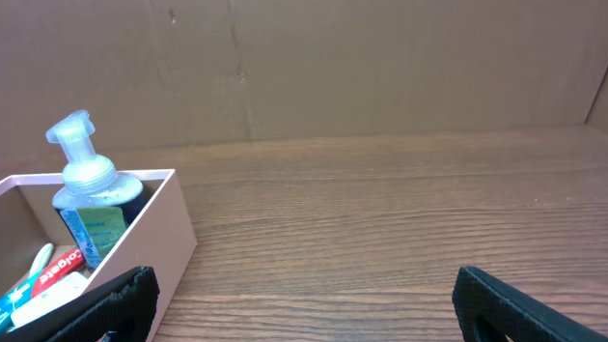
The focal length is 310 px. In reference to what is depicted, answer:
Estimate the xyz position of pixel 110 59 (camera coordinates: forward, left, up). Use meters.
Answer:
(0.549, 0.344, 0.198)

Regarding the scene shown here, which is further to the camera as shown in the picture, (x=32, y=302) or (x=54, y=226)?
(x=54, y=226)

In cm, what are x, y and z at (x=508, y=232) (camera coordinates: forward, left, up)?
(36.2, -23.7, -7.1)

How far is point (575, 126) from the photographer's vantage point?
60.7 centimetres

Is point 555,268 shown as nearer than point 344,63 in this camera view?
Yes

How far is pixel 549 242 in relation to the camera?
1.131ft

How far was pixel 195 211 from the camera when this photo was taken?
0.435 m

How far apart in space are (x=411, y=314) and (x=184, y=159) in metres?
0.460

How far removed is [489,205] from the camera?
40.7cm

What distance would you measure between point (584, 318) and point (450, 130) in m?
0.407

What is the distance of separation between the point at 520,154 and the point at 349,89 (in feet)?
1.009

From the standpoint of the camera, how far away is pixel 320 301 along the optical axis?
0.296 meters

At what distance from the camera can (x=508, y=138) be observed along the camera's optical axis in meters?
0.574

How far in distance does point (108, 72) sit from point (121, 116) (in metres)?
0.083

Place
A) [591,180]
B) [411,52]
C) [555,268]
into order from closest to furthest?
[555,268] → [591,180] → [411,52]

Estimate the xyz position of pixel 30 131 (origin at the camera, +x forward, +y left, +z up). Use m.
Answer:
(0.622, 0.553, 0.079)

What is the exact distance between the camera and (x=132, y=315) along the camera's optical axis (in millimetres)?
82

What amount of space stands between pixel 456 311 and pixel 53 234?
448 mm

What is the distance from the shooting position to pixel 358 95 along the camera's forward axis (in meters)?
0.581

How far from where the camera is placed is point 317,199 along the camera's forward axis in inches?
17.46

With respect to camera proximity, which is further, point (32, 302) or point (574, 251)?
point (574, 251)

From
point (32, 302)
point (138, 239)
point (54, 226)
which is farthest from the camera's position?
point (54, 226)

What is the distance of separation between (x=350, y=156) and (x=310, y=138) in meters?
0.111
